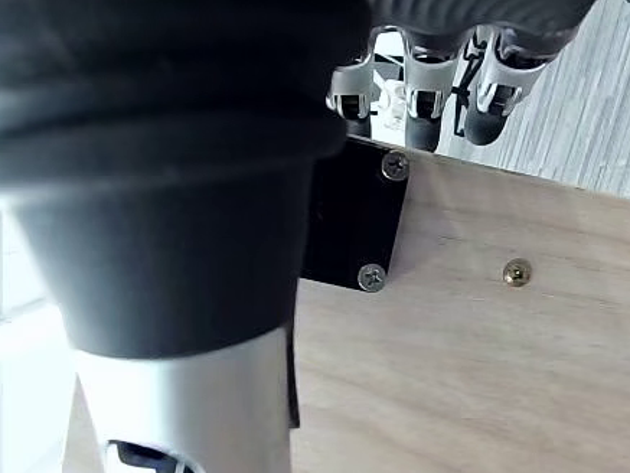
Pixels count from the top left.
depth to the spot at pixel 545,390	156 millimeters
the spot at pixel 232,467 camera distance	67 millimeters
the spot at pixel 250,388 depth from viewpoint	66 millimeters
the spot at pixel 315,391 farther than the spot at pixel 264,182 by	90 millimeters
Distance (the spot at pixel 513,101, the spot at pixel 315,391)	131 millimeters
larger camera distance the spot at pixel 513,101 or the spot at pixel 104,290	the spot at pixel 513,101
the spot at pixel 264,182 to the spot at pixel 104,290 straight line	27 millimeters
